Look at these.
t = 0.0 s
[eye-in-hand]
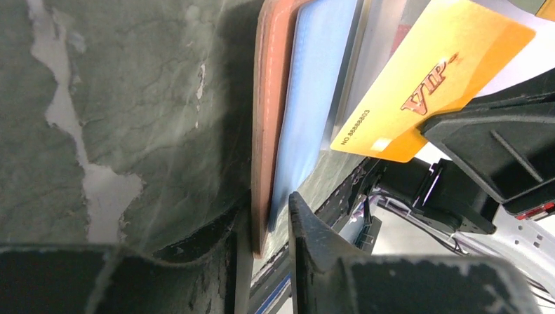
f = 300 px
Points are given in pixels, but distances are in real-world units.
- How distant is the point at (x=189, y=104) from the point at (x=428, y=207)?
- 383 mm
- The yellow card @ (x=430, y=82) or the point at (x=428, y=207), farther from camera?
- the point at (x=428, y=207)
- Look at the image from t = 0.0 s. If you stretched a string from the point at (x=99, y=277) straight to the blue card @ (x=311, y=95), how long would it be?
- 103 mm
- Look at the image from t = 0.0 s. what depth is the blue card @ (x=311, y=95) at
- 123 mm
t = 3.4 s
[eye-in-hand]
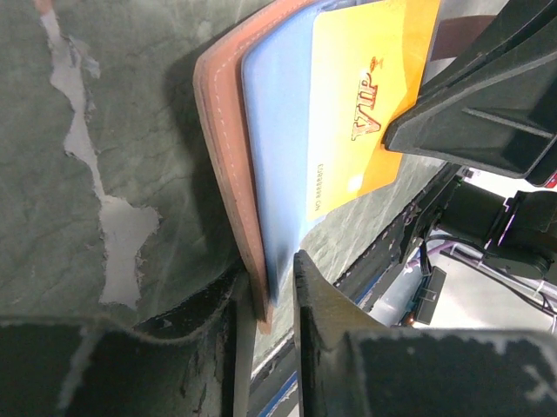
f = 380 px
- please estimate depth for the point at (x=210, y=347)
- 69 mm
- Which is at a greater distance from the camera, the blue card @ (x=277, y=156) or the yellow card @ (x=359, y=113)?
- the yellow card
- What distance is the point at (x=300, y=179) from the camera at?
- 131 mm
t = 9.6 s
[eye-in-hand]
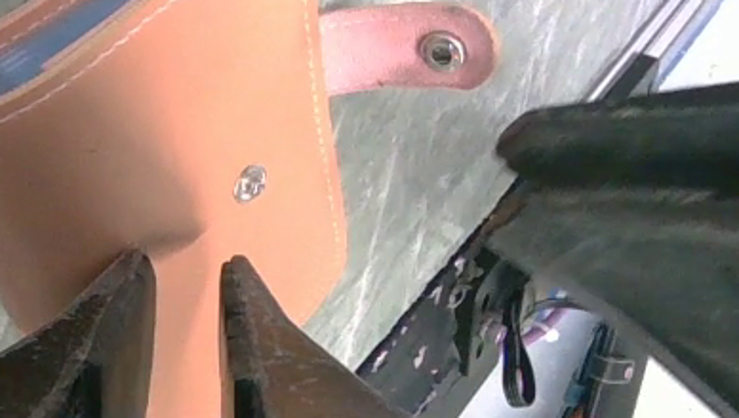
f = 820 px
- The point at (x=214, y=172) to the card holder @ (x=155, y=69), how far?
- 29 mm
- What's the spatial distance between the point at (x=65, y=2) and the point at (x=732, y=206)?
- 106 mm
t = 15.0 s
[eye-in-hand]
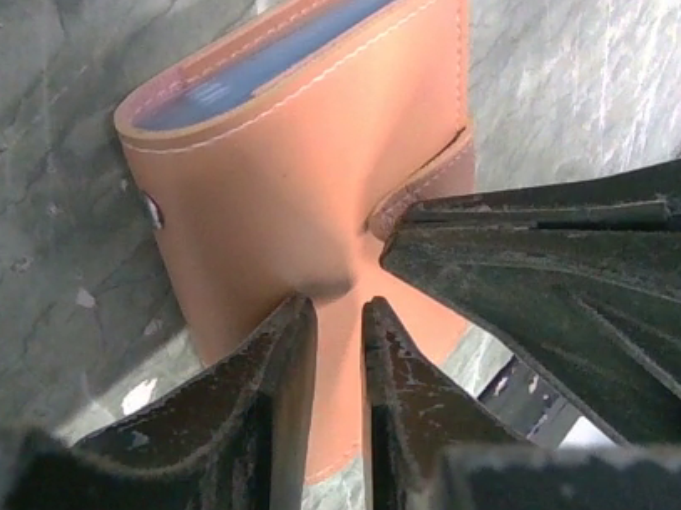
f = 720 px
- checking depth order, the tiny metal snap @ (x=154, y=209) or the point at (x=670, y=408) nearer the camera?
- the tiny metal snap @ (x=154, y=209)
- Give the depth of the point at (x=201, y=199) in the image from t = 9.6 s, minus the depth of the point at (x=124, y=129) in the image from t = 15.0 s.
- 36 mm
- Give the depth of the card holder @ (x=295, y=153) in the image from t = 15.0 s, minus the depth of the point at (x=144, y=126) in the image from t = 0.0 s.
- 44 mm
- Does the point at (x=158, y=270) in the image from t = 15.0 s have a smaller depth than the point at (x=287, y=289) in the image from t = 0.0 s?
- yes
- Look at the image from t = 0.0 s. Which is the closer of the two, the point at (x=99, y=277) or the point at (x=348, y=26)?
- the point at (x=99, y=277)
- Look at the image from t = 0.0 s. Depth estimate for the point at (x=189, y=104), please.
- 90 mm
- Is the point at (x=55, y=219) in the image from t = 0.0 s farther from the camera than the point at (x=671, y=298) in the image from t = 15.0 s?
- no
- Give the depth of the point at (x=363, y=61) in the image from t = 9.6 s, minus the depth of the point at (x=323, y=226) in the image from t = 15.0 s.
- 39 mm
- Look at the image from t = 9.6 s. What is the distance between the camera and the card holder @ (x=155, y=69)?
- 123 mm
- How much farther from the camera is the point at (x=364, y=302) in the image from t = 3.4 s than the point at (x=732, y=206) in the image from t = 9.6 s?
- 209 mm
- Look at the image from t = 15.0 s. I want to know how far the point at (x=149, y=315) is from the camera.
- 140 mm
